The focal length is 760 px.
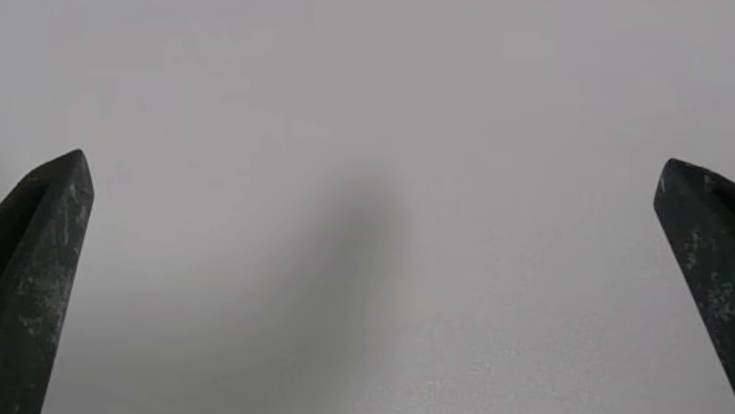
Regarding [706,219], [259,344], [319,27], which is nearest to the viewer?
[706,219]

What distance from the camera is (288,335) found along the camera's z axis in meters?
0.182

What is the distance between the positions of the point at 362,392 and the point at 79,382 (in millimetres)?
66

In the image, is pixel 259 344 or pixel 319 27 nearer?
pixel 259 344

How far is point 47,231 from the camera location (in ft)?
0.323

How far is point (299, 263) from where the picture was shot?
0.612 feet

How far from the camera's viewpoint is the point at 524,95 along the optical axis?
0.679 ft

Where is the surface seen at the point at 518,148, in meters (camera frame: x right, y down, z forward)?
(0.039, -0.015, 0.203)

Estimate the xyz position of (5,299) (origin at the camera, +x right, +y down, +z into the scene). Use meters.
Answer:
(-0.041, 0.011, 0.084)

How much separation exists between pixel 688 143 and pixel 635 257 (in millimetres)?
36

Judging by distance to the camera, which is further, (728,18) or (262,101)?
(728,18)

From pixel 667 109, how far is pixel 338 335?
109 millimetres

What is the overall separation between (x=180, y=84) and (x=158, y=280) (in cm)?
5.1

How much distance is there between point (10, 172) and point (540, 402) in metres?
0.141

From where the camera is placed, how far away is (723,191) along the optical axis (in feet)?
0.365

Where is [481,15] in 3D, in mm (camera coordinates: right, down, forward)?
(31, -52, 211)

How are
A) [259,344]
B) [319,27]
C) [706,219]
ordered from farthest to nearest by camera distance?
1. [319,27]
2. [259,344]
3. [706,219]

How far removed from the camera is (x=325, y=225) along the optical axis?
0.190 metres

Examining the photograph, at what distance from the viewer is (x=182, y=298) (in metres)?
0.180

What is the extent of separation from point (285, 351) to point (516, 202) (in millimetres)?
70

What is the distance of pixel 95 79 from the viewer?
0.191 meters

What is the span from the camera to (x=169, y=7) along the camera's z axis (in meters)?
0.199

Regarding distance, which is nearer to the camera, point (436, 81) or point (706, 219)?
point (706, 219)
